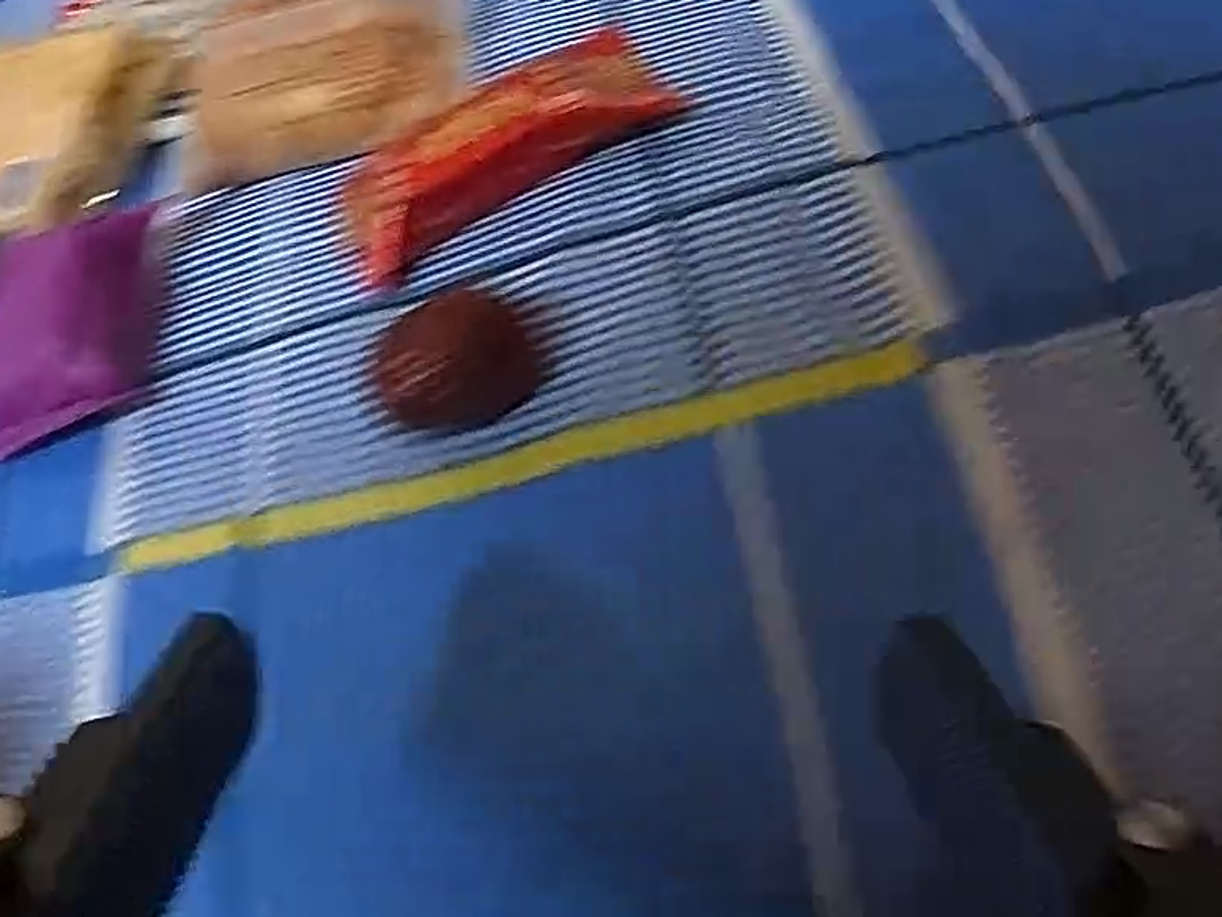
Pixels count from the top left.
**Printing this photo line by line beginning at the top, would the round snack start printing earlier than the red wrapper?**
No

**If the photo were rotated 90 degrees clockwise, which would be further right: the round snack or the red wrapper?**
The red wrapper

